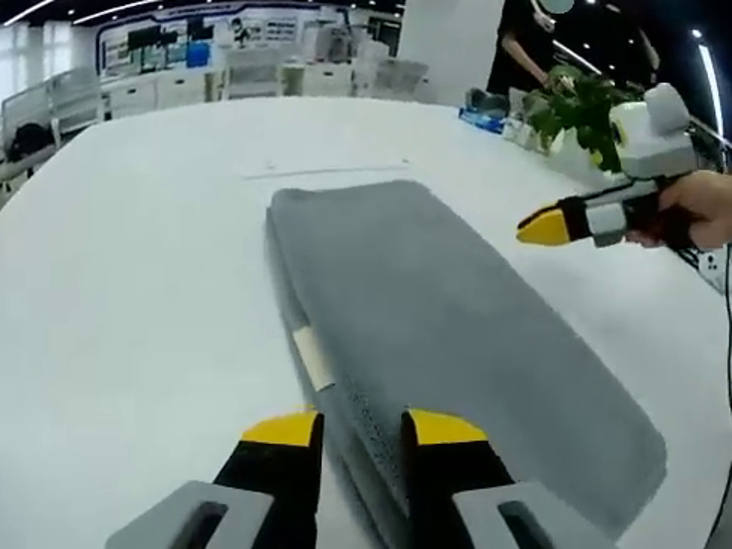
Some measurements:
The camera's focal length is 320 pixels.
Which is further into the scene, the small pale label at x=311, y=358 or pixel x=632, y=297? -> Probably pixel x=632, y=297.
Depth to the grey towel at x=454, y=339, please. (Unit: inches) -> The camera is 7.8in from the grey towel at x=454, y=339.
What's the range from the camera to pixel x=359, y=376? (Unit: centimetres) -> Looks like 16.9cm.
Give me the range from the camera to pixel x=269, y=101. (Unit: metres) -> Roughly 0.762m from the viewpoint.
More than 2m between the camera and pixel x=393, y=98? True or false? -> true
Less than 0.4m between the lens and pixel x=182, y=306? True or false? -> true
